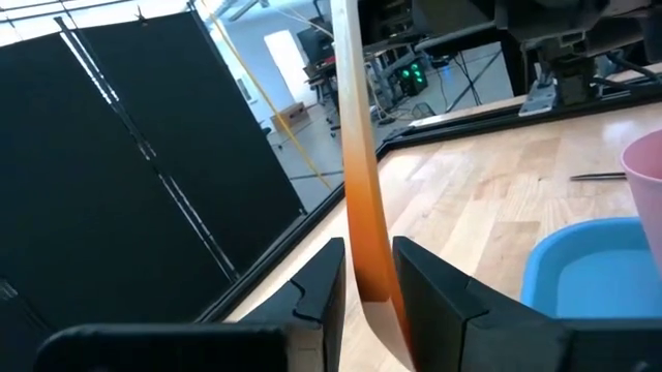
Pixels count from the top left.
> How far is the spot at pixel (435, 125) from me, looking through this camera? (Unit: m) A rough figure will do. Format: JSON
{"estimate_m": 0.7}
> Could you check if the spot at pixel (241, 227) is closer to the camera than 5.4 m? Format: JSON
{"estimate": true}
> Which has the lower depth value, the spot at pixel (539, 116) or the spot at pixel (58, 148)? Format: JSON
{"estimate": "spot at pixel (539, 116)"}
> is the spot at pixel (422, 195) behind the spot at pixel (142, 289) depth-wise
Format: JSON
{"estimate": false}
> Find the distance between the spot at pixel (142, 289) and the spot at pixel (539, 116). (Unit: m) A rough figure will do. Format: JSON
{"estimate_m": 1.9}
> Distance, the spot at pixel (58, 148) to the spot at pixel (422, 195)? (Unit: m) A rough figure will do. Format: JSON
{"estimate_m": 1.8}
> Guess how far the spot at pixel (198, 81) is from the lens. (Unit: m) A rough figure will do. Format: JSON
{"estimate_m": 2.2}
